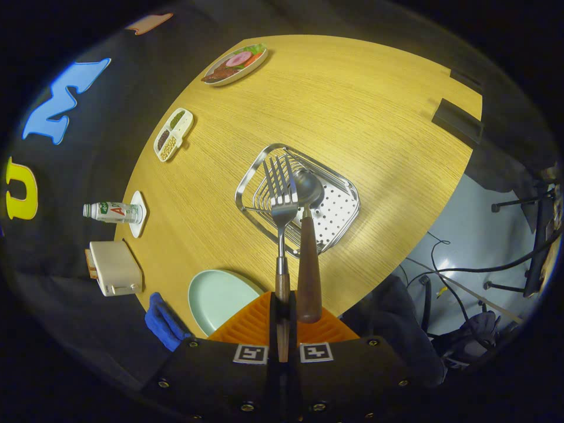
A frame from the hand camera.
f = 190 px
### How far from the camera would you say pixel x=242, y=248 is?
approx. 11.6 inches

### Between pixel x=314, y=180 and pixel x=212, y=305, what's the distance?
approx. 12.1 inches

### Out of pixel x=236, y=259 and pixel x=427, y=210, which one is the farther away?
pixel x=236, y=259

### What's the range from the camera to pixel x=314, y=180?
approx. 9.2 inches

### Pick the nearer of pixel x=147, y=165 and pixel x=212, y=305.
pixel x=212, y=305

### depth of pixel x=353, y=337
approx. 2.9 inches

